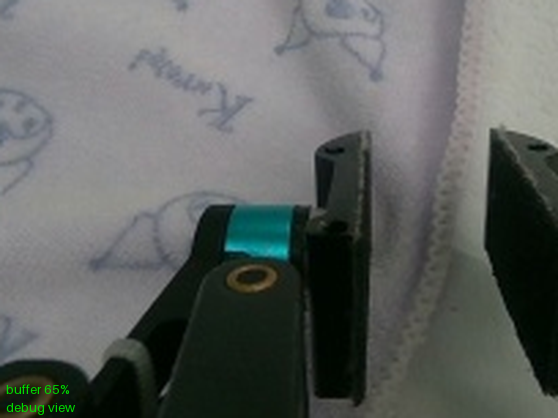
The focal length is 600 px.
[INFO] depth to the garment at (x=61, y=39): 125 millimetres.
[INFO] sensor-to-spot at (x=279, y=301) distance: 66 millimetres.
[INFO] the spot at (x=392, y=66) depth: 111 millimetres.
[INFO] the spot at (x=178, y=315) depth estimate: 70 millimetres.
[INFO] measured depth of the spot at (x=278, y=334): 62 millimetres.
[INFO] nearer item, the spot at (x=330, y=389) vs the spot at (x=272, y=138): The spot at (x=330, y=389).
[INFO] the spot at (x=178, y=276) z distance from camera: 76 millimetres.
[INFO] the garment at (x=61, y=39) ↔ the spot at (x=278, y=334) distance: 90 millimetres.
